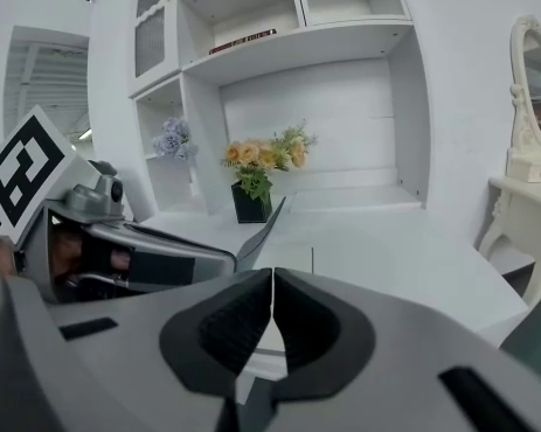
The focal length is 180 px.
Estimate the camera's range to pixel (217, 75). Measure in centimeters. about 51.0cm
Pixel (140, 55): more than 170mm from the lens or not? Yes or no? yes
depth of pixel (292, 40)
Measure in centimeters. about 33.5cm
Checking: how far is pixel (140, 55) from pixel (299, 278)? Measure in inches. about 35.1in
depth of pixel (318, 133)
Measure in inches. about 24.6in
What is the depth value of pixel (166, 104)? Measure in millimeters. about 660mm
